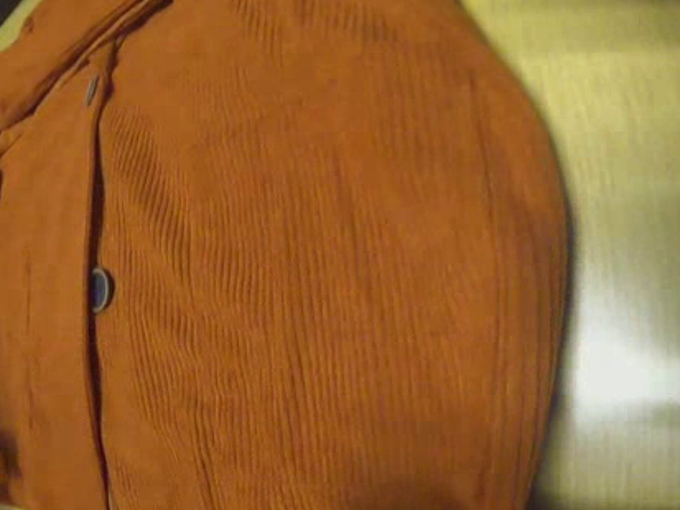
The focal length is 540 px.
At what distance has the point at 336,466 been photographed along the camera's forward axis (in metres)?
0.148

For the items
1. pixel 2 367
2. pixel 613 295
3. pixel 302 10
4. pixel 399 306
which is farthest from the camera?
pixel 2 367

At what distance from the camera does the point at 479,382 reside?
12.8 centimetres

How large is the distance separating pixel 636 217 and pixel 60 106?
33.6cm

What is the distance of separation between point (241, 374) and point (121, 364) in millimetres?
81

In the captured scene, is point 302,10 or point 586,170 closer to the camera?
point 586,170

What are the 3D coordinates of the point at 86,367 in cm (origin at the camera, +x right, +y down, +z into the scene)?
(-12.6, 5.7, 23.4)

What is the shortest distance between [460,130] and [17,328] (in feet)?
1.041

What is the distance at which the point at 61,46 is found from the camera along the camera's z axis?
30.5 centimetres

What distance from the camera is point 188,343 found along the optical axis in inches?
7.71

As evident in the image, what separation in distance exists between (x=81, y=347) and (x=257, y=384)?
0.395 ft

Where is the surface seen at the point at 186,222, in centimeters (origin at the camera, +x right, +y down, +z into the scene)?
(-6.1, -1.6, 20.7)

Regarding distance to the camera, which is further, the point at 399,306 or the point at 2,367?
the point at 2,367

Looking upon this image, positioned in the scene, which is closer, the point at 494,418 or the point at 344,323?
the point at 494,418

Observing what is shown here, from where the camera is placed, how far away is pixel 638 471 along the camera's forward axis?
0.341ft

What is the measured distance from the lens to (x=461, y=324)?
0.437 feet

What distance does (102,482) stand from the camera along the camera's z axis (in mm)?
222

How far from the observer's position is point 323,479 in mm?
150

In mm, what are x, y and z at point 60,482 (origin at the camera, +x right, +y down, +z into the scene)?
(-171, 143, 254)

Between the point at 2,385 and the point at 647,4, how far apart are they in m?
0.447

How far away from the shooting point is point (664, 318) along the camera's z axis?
0.355 feet

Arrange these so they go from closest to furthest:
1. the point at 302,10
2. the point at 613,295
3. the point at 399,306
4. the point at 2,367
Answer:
the point at 613,295
the point at 399,306
the point at 302,10
the point at 2,367

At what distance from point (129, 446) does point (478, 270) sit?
181mm
